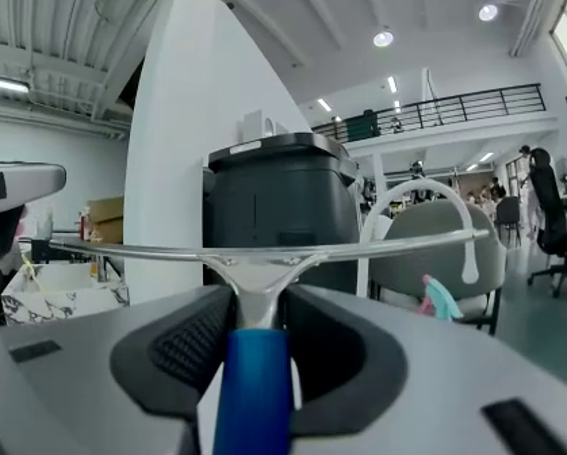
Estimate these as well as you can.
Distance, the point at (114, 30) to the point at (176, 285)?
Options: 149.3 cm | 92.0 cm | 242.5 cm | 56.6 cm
242.5 cm
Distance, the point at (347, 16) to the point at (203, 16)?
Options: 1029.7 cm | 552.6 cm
552.6 cm
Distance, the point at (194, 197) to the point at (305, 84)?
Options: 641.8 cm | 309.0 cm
641.8 cm
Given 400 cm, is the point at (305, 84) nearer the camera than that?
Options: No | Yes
No
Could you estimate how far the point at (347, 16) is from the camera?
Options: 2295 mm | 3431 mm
3431 mm
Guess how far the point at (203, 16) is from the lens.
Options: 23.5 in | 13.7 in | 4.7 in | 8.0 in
23.5 in
